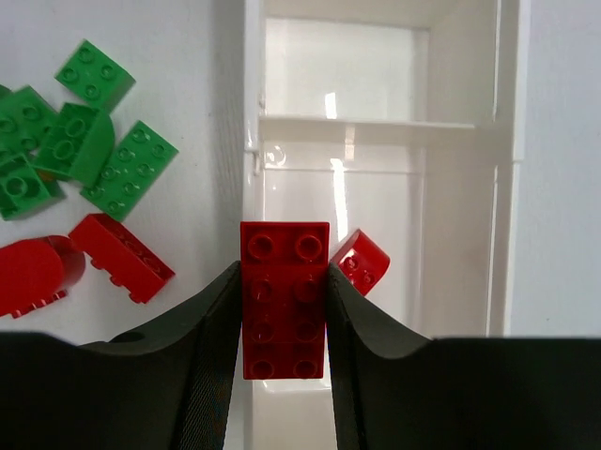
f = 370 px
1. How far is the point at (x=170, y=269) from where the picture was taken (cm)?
25.9
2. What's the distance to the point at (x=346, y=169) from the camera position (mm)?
270
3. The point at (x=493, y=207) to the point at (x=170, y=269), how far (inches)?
8.4
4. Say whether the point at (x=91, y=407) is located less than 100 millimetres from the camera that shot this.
Yes.
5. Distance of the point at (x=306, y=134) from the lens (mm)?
238
